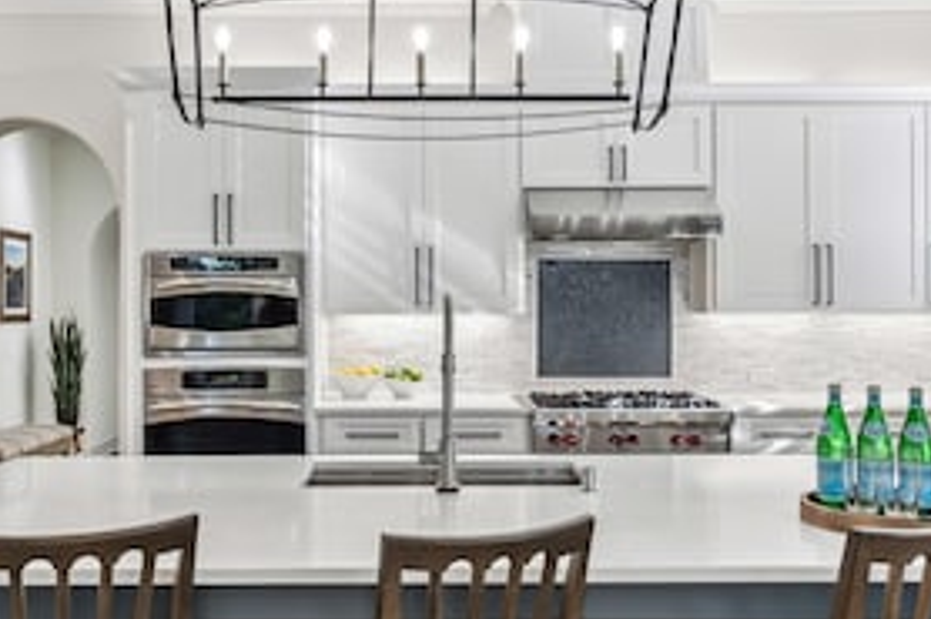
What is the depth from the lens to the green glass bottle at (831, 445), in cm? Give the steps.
Edges: (837, 383), (833, 507)
Real size across the line of sight ≈ 27.0 cm
Apparent size = sqrt((837 - 833)^2 + (507 - 383)^2) = 124 px
Focal length ≈ 1120 px
Depth = focal length * real size / apparent size = 1120 * 27.0 / 124 = 243.9 cm
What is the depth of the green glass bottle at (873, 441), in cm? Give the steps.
Edges: (875, 384), (875, 509)
Real size across the line of sight ≈ 26.3 cm
Apparent size = 509 - 384 = 125 px
Depth = focal length * real size / apparent size = 1120 * 26.3 / 125 = 235.6 cm
